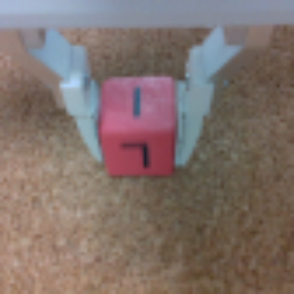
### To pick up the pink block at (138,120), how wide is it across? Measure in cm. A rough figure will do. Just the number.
3

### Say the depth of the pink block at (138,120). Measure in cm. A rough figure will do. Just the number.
17

